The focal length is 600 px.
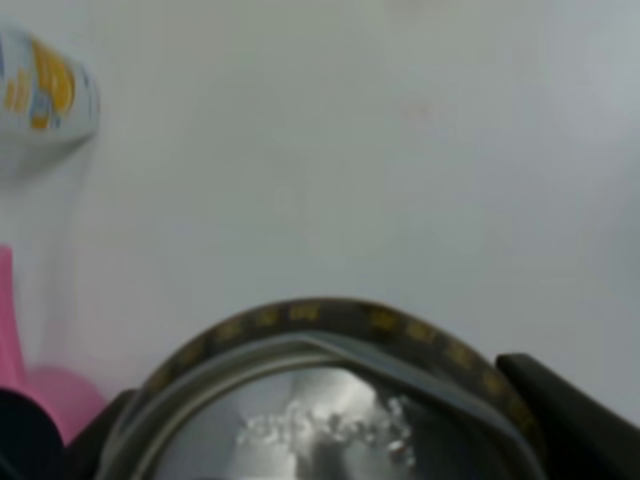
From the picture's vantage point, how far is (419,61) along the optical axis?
0.36 m

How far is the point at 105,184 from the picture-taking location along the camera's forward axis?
0.37m

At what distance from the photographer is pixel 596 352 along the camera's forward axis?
1.116ft

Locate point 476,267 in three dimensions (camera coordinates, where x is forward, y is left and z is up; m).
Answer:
(0.349, -0.087, -0.014)

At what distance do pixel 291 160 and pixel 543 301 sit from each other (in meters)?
0.17

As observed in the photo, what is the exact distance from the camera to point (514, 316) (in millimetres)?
346

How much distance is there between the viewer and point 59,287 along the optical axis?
0.37 metres

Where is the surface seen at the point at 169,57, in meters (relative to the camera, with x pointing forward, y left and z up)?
(0.376, 0.096, 0.114)

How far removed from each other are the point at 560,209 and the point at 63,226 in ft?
0.97

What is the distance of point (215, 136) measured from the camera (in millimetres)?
370

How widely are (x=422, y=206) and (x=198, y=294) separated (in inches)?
5.61

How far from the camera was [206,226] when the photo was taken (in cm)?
36.5

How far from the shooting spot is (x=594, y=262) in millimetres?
343

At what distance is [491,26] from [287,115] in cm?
12.9

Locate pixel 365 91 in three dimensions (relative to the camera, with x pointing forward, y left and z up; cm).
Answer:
(36.0, -2.4, 9.0)

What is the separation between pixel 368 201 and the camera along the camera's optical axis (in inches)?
14.05

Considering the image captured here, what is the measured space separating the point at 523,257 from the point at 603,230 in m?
0.05

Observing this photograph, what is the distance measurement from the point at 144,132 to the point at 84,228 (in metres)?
0.07
